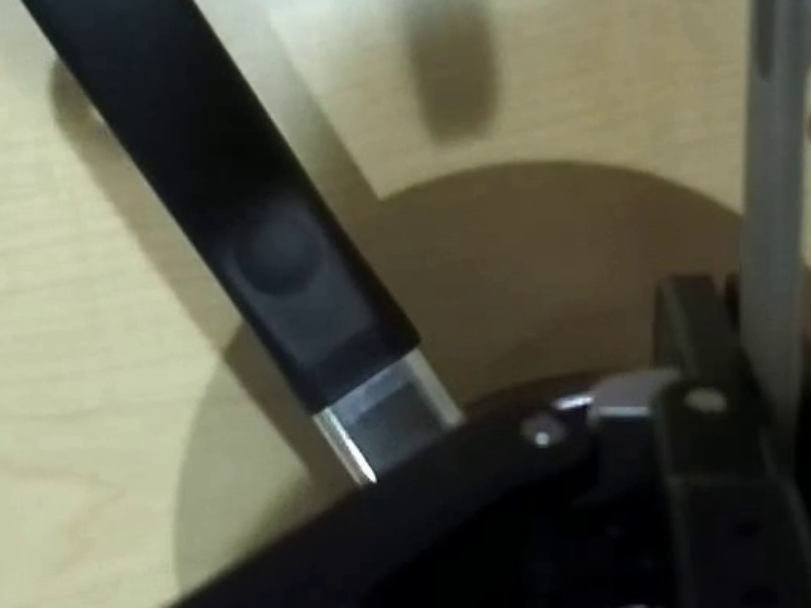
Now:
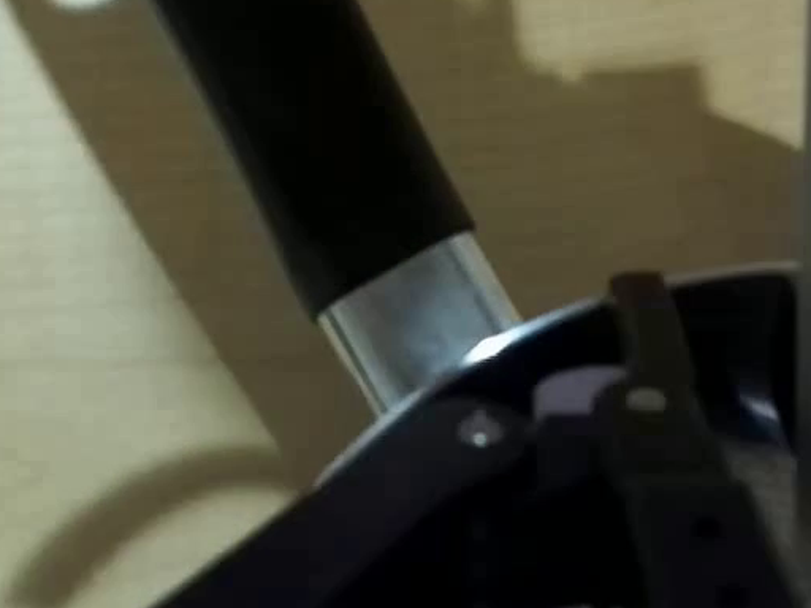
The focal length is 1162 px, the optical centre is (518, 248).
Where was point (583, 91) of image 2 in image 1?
[515, 151]
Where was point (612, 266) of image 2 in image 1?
[544, 310]
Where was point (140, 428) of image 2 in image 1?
[191, 453]
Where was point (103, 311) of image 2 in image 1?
[154, 366]
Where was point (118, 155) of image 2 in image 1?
[151, 243]
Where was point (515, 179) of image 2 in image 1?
[465, 234]
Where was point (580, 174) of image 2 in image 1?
[517, 226]
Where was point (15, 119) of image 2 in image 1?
[69, 220]
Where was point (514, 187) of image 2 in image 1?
[464, 241]
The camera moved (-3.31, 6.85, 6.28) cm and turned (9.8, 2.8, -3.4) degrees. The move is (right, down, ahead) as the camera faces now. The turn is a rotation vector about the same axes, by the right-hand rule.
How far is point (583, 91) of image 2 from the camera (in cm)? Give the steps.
Match in image 1: (515, 151)
Lens distortion: small
Corrected for the turn = (515, 151) rotated by (-9.8, -2.8, 3.4) degrees = (458, 348)
Shift in y = 348 − 91 = 257 px
Pixels from centre = 348 − 248 = 100 px
Depth = (focal length × move down − pixels from centre × move ahead) / shift = (1162 × 6.85 − 100 × 6.28) / 257 = (7959.7 − 628) / 257 = 7331.7 / 257 = 28.5 cm
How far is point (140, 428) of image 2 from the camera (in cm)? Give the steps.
Match in image 1: (191, 453)
Lens distortion: small
Corrected for the turn = (191, 453) rotated by (-9.8, -2.8, 3.4) degrees = (94, 648)
Shift in y = 648 − 428 = 220 px
Pixels from centre = 648 − 248 = 400 px
Depth = (focal length × move down − pixels from centre × move ahead) / shift = (1162 × 6.85 − 400 × 6.28) / 220 = (7959.7 − 2512) / 220 = 5447.7 / 220 = 24.8 cm
